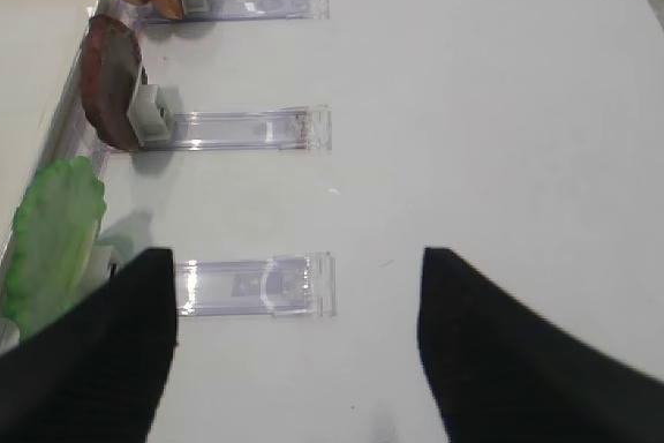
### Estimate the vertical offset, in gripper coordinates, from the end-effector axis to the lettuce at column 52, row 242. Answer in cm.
Down by 7.3 cm.

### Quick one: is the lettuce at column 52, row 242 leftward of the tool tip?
Yes.

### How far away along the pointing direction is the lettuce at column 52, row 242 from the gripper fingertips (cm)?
14.9 cm.

